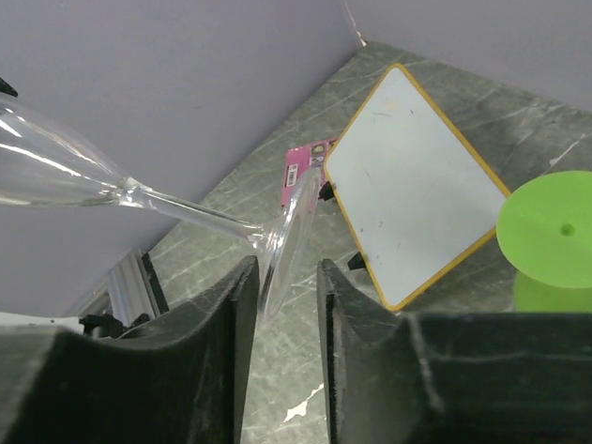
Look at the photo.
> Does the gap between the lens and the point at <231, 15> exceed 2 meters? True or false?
false
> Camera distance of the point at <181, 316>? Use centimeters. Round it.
about 8 centimeters
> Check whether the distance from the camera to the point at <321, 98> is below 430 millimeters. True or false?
false
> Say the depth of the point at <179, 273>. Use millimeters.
about 756 millimeters
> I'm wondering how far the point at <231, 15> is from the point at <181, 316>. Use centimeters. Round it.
about 75 centimeters
